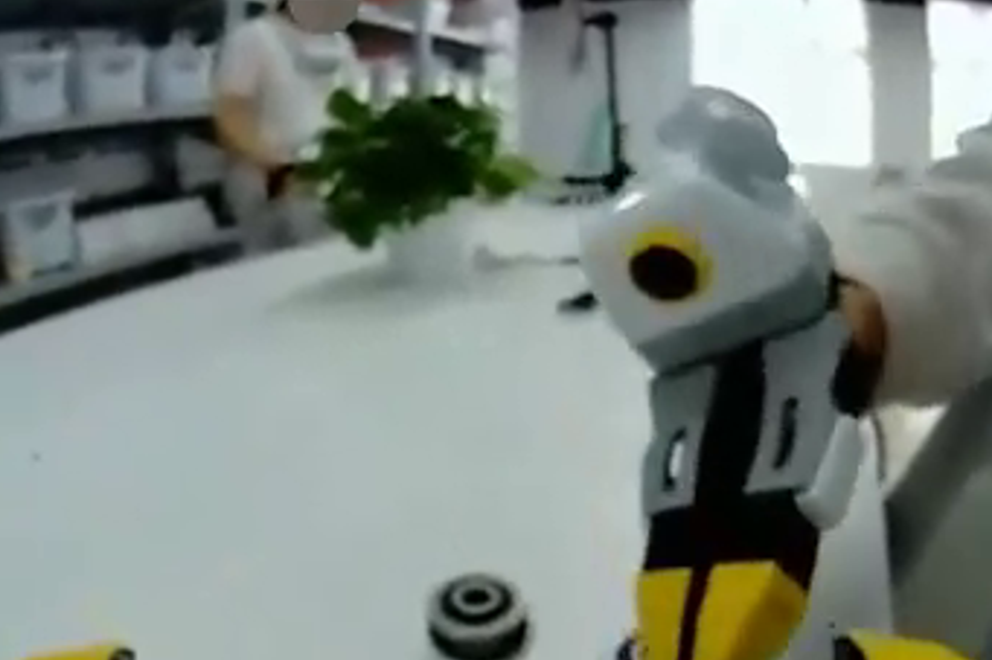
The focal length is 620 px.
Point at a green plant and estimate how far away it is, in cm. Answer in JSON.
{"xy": [388, 167], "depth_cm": 82.8}
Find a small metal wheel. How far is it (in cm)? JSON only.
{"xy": [478, 612], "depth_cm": 23.7}
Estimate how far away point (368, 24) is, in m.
3.014
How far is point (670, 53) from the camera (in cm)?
447.9
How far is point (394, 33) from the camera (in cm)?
326.3
